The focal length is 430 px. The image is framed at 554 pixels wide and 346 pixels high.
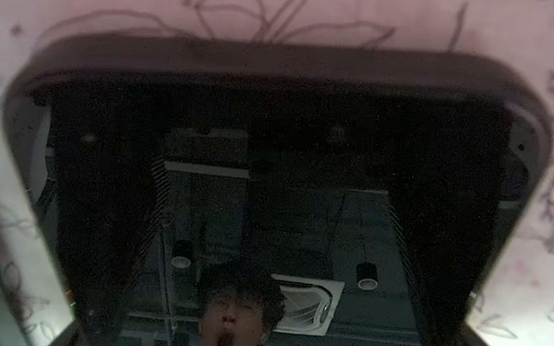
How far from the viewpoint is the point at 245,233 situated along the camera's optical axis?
0.074 meters

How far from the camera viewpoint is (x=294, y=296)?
0.277ft

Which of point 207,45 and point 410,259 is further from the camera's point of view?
point 410,259

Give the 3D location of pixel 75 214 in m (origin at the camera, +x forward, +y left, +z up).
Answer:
(0.069, 0.032, -0.006)

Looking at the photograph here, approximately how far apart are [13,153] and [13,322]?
0.158 ft

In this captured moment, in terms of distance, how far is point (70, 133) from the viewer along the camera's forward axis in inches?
2.33

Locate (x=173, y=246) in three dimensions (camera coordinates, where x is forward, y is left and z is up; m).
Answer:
(0.076, 0.018, -0.011)

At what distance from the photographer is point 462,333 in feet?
0.295

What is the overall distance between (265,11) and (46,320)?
0.282 feet

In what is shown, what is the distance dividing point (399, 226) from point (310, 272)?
0.018 metres

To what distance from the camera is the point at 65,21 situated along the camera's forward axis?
2.15 inches

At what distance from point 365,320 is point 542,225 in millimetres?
37

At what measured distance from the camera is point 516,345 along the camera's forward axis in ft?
0.359

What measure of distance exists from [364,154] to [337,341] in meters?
0.046

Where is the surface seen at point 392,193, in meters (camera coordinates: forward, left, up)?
(0.068, -0.018, -0.002)

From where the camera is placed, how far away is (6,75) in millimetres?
60

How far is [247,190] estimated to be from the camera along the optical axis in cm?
6.8

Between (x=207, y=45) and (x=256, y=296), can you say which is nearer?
(x=207, y=45)

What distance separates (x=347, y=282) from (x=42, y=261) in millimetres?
60

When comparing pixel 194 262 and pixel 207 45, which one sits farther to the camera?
pixel 194 262

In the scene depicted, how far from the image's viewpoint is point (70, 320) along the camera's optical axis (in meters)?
0.102
